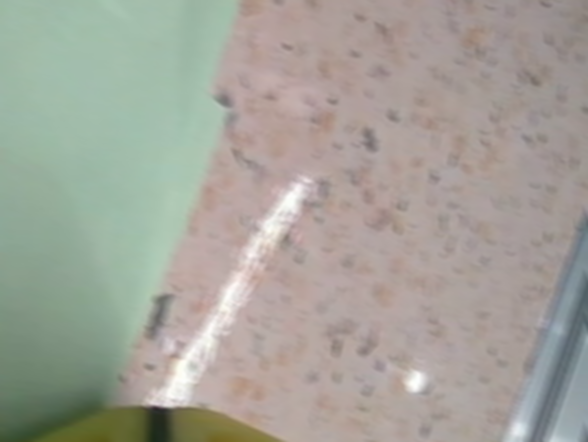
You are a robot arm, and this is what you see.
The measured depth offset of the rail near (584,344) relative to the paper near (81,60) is 13.4cm.
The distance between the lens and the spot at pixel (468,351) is 16.8cm.
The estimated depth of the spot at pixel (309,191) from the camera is 12.2cm.
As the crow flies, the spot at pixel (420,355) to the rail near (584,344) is 8.1cm.
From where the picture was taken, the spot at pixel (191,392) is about 10.7cm away.
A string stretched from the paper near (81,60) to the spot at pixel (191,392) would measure 4.4cm.
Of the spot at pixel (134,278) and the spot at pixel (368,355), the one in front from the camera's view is the spot at pixel (134,278).
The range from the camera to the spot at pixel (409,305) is 14.8cm.
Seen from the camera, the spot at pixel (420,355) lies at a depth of 15.4cm.
